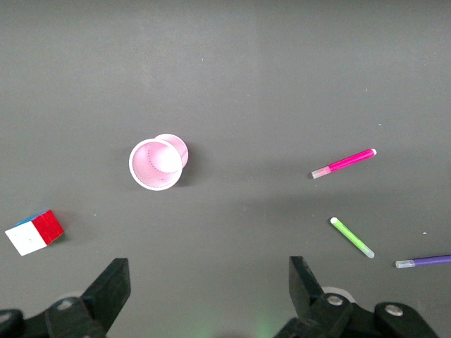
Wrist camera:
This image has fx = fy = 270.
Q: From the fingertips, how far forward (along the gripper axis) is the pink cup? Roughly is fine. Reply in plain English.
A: 39 centimeters.
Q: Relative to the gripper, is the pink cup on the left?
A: yep
